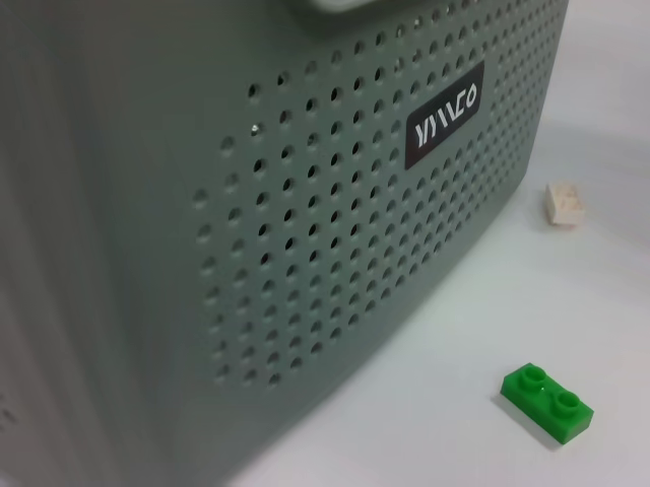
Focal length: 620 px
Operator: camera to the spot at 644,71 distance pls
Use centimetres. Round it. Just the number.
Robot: 57
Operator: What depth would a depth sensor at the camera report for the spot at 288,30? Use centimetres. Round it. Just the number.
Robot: 15
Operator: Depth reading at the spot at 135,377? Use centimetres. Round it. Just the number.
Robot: 16
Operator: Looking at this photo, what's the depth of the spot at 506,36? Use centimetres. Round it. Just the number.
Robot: 26
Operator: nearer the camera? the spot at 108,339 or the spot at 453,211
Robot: spot at 108,339
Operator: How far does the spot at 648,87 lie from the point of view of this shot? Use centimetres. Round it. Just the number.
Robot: 53
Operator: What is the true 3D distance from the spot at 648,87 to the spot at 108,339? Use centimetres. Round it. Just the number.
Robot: 53
